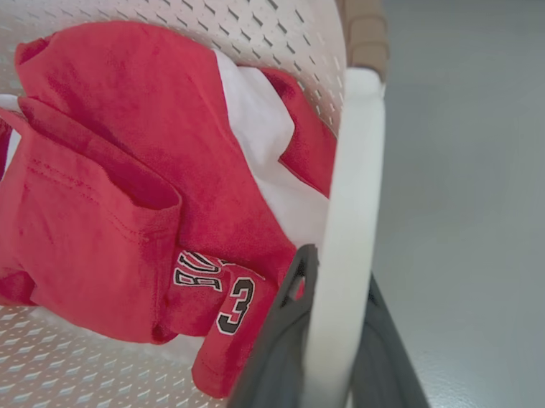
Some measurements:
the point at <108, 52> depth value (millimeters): 190
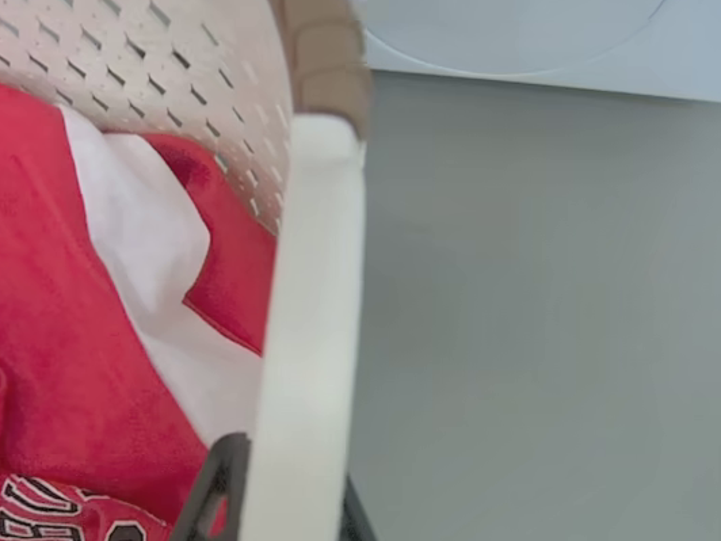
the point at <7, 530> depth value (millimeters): 158
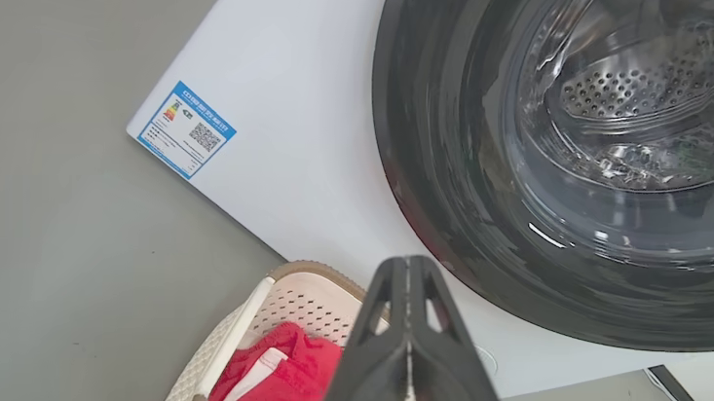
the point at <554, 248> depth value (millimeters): 462
